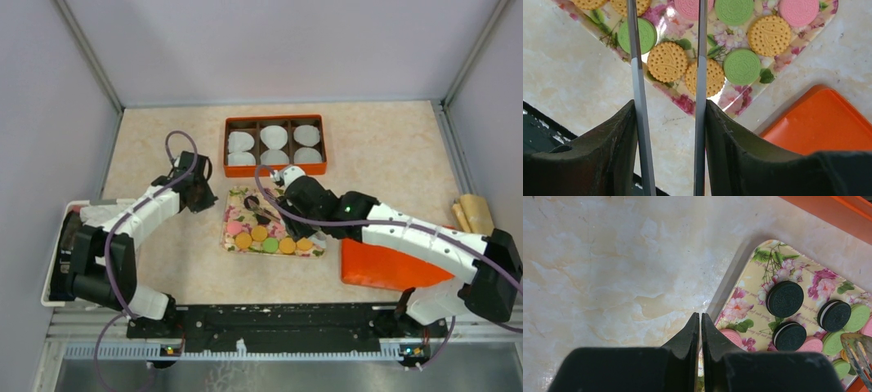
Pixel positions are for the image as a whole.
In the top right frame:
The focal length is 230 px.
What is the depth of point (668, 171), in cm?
31.4
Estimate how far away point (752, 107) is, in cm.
29.3
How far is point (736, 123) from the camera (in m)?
0.102
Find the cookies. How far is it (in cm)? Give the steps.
Location: (733, 5)
Edge pixels: (714, 6), (753, 6)
Apparent span = 753 - 714 = 39 px
True span ≈ 4.4 cm
Depth = focal length * true span / apparent span = 230 * 4.4 / 39 = 25.9 cm
